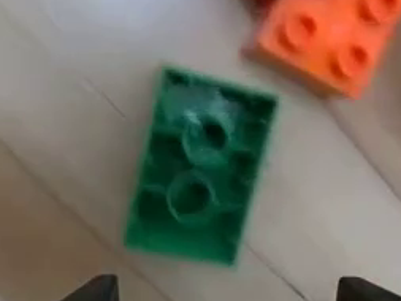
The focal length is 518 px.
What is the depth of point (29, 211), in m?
0.153
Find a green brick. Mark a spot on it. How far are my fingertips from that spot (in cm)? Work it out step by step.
Where the fingertips would meet: at (239, 298), depth ≈ 10.9 cm
Green brick: at (202, 165), depth ≈ 13.6 cm
Forward = object depth - fingertip depth = 13.6 - 10.9 = 2.7 cm
Right of the fingertips ≈ -0.7 cm
Down from the fingertips ≈ -3.0 cm
Distance = √(forward² + right² + down²) = √(2.7² + (-0.7)² + (-3.0)²) = 4.1 cm
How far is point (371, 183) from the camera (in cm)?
16.7
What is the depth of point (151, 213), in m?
0.140
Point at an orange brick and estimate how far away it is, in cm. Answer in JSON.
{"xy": [354, 2], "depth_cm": 13.2}
